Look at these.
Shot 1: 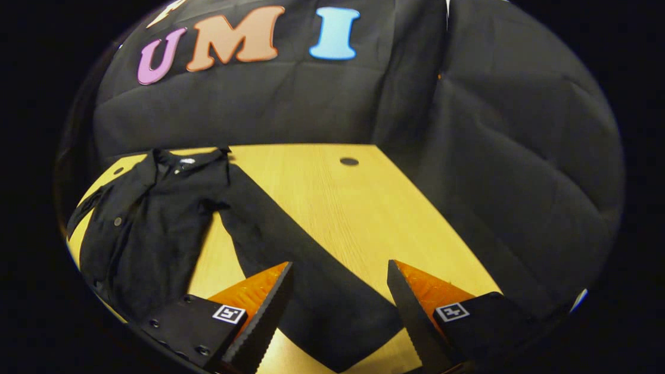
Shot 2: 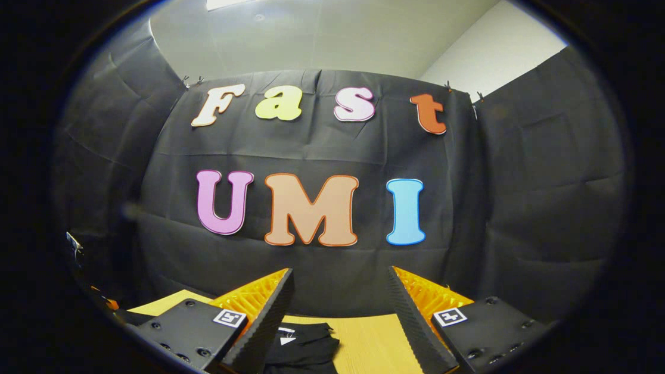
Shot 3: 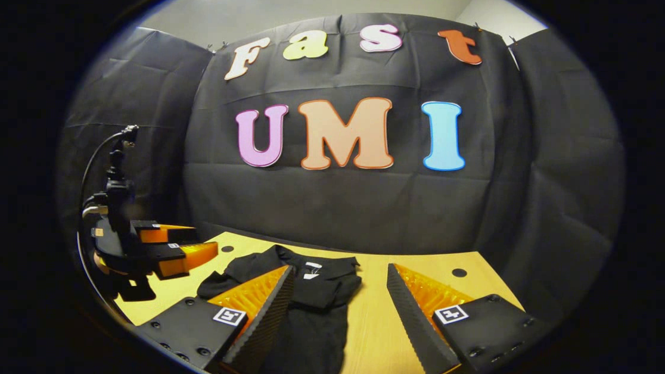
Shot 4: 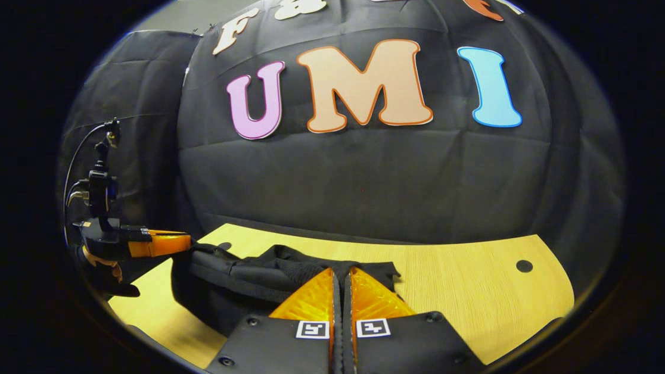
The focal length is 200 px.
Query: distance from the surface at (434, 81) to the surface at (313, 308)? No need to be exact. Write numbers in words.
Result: fifty-nine centimetres
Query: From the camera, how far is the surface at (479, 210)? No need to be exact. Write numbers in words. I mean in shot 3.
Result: sixty-nine centimetres
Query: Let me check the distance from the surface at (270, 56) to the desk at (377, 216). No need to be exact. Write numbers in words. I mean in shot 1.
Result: seventy-six centimetres
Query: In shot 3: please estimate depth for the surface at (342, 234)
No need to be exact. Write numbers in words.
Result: eighty-four centimetres
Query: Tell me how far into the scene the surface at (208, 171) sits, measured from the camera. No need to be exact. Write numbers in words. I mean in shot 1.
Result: forty centimetres
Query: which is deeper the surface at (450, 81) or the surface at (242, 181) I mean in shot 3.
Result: the surface at (242, 181)
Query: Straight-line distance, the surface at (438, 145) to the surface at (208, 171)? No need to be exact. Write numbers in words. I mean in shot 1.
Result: ninety-seven centimetres
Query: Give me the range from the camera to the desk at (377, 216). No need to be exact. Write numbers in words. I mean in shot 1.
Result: thirty-seven centimetres
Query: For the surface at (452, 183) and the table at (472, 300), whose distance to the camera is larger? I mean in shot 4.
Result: the surface at (452, 183)
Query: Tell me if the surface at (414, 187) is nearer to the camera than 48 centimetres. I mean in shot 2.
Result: no
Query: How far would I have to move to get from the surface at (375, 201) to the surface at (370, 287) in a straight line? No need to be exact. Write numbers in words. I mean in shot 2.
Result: forty-two centimetres
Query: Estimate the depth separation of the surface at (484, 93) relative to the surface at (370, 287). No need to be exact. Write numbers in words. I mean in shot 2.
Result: thirty-three centimetres
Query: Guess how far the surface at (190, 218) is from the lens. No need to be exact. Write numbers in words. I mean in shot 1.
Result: twenty-six centimetres
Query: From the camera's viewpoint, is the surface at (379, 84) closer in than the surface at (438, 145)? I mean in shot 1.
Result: yes
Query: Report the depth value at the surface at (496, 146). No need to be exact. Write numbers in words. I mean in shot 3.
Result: sixty-four centimetres
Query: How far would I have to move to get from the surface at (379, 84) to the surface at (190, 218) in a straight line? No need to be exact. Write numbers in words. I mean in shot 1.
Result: eighty-five centimetres
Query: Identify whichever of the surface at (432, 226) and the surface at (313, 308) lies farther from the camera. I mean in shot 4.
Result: the surface at (432, 226)
